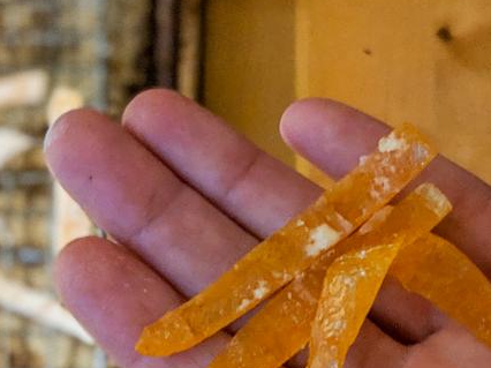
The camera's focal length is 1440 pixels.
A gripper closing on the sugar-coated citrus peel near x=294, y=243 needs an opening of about 0.008 m.
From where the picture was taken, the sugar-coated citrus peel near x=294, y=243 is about 0.262 m away.
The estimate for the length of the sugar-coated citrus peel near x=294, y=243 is 0.063 m.
